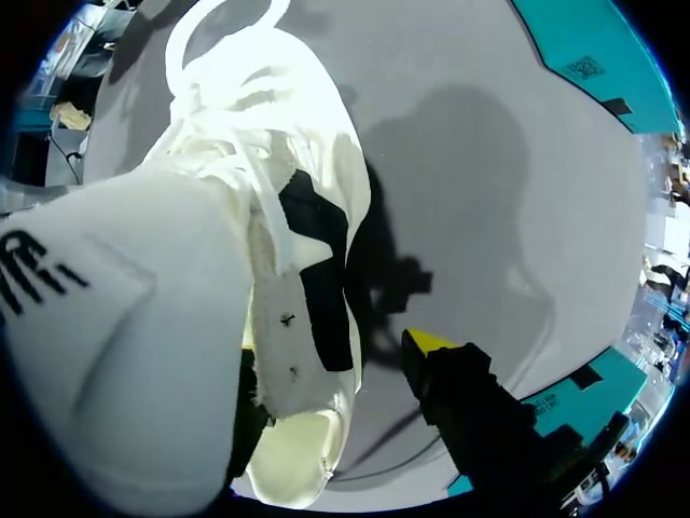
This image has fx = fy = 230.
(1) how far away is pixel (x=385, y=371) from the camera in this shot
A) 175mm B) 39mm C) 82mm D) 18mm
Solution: A)
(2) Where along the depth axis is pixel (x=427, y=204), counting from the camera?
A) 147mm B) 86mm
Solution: A)
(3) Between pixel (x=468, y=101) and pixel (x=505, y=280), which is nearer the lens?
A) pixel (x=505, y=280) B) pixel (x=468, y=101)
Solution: B)
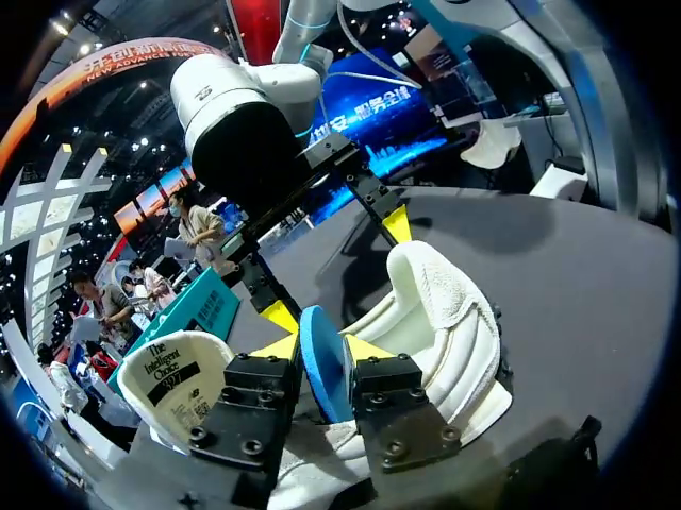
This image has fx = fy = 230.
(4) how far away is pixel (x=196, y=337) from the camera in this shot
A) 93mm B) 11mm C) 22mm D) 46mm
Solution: A)
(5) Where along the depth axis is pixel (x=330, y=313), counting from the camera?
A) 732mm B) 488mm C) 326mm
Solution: C)
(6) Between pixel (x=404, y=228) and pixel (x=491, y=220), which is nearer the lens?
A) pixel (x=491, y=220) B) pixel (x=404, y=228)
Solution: B)
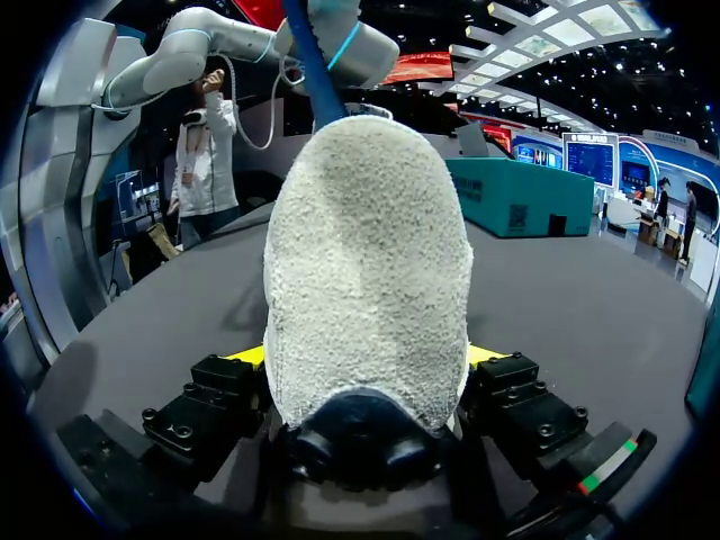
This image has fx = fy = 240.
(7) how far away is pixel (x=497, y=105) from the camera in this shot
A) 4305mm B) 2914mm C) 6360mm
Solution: A)
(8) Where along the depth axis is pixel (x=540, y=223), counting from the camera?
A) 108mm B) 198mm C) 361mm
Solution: C)
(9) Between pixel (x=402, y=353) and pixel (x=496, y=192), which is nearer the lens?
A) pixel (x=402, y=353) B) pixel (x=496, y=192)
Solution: A)
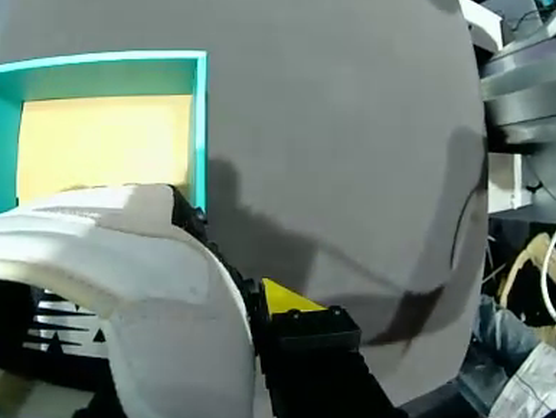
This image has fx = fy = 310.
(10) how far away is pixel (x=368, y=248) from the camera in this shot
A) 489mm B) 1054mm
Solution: A)
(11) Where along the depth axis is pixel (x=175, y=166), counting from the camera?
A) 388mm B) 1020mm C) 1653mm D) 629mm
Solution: A)
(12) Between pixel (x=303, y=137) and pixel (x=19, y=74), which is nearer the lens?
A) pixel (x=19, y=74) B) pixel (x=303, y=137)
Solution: A)
